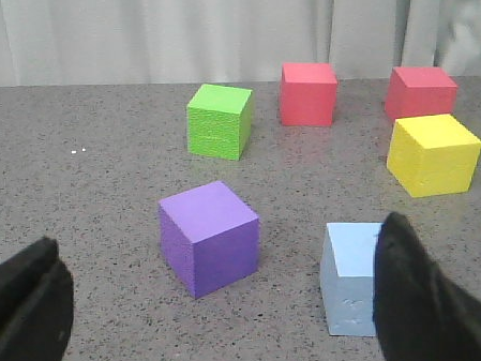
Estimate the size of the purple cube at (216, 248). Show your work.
Actual size ≈ 8.2 cm
Edges: (190, 190), (232, 282)
Size in pixels = √((232 - 190)² + (282 - 190)²) = 101 px
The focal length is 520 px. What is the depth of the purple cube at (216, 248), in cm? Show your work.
Distance = focal length · actual size / size in pixels = 520 · 8.2 / 101 = 42.2 cm
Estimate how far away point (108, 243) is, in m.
0.468
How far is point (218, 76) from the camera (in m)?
0.762
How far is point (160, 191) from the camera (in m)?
0.536
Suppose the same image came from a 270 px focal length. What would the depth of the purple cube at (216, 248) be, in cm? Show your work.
Distance = focal length · actual size / size in pixels = 270 · 8.2 / 101 = 21.9 cm
